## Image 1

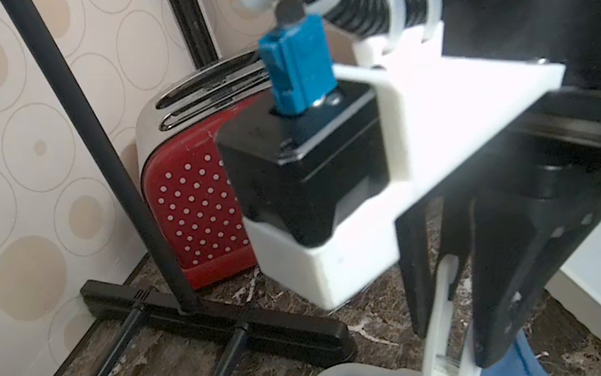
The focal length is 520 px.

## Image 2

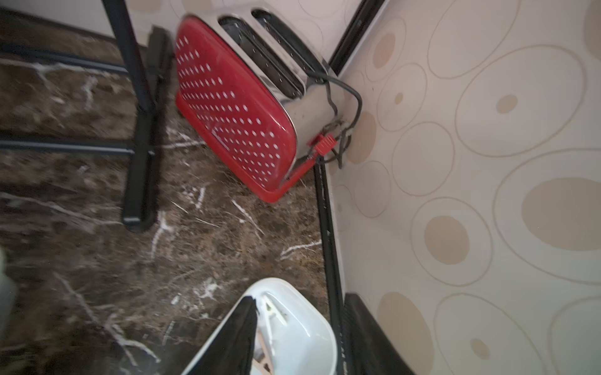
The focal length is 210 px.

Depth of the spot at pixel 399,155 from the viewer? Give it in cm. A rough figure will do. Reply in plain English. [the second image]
Close to 36 centimetres.
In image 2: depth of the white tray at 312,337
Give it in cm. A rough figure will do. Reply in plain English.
Depth: 34 centimetres.
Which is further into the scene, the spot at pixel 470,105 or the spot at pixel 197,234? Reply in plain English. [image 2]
I think the spot at pixel 197,234.
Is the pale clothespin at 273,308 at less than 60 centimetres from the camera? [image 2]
yes
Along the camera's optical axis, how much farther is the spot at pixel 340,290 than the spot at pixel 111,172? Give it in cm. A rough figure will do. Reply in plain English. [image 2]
by 10 centimetres
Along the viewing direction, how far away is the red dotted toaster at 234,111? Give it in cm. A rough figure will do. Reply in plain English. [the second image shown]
I'd estimate 30 centimetres.
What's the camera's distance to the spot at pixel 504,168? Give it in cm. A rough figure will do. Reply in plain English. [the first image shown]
17 centimetres from the camera.
